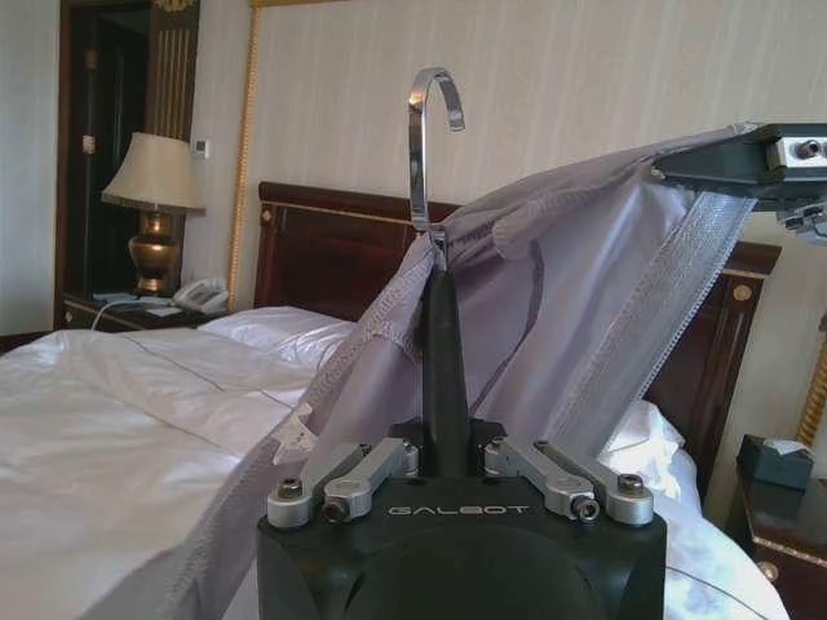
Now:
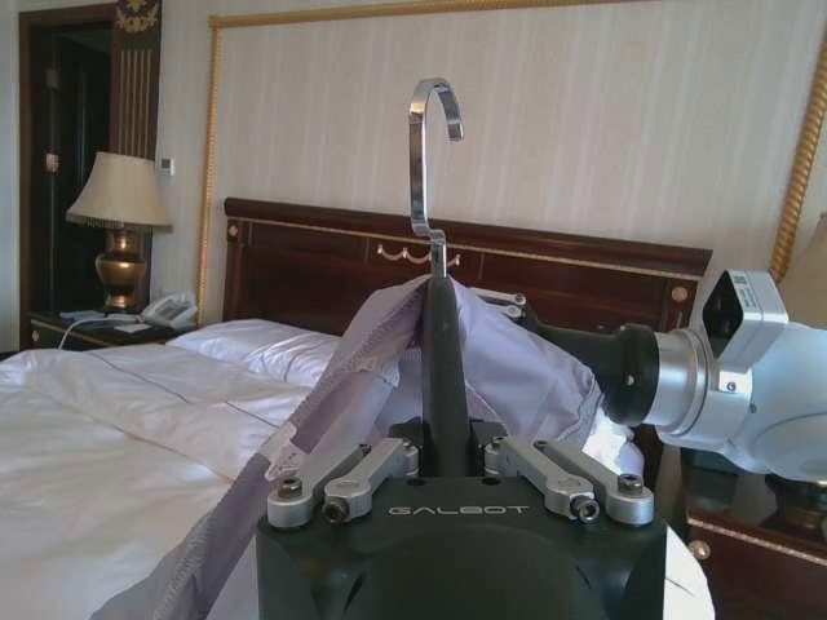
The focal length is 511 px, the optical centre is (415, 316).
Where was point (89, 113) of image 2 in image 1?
[126, 94]
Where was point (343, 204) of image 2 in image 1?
[380, 190]
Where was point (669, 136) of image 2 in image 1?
[736, 123]
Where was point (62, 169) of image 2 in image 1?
[98, 152]
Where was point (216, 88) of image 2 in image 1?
[253, 69]
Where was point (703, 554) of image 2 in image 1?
[771, 577]
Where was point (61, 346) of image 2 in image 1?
[93, 328]
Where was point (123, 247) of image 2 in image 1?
[156, 229]
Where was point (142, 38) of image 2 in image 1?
[181, 17]
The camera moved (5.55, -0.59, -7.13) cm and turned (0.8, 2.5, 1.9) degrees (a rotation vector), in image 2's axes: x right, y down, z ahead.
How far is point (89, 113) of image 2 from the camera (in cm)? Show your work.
In image 1: (126, 94)
Lens distortion: small
Corrected for the turn = (126, 94) rotated by (-0.8, -2.5, -1.9) degrees = (90, 107)
Shift in y = 107 − 113 = -6 px, too small to triangulate
Estimated depth ≈ 322.5 cm
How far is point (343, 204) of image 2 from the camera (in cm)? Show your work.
In image 1: (380, 190)
Lens distortion: small
Corrected for the turn = (380, 190) rotated by (-0.8, -2.5, -1.9) degrees = (354, 199)
Shift in x = 354 − 343 = 11 px
Pixels from centre = 354 − 415 = -61 px
Depth = (focal length × move right − pixels from centre × move ahead) / shift = (511 × 5.55 − (-61) × (-7.13)) / 11 = (2836.05 − 434.93) / 11 = 2401.12 / 11 = 218.3 cm
